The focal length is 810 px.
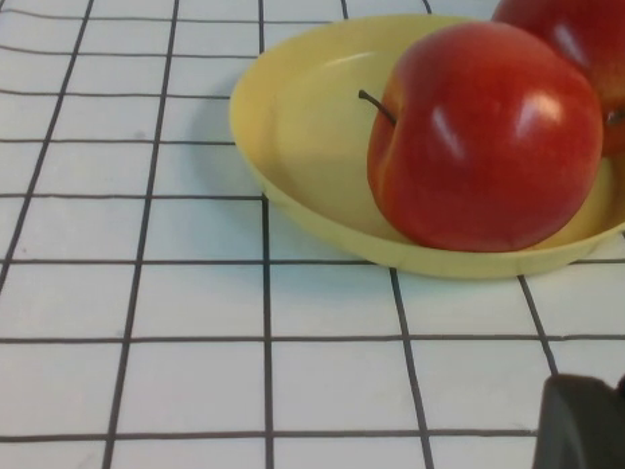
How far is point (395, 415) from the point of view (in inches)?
9.95

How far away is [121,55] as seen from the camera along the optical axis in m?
0.419

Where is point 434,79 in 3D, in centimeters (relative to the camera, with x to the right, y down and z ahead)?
(4.0, -5.0, 26.9)

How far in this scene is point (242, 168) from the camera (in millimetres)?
349

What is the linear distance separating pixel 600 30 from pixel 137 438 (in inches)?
8.57

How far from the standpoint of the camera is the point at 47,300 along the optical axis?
28.5 cm

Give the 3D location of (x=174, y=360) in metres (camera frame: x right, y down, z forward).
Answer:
(-0.046, 0.042, 0.266)

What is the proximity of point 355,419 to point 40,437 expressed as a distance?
0.095m

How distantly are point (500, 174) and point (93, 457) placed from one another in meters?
0.152

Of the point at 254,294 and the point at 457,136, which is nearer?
the point at 457,136

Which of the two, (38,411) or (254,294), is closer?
(38,411)

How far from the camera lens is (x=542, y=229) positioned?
0.278 meters

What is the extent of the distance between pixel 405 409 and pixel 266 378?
45mm

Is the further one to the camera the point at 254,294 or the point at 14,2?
the point at 14,2

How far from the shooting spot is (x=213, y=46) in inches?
16.93

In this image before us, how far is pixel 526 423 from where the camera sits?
0.829ft

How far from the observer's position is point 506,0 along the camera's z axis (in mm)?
339

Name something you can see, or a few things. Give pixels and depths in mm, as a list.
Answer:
- yellow plate [301, 117]: 377 mm
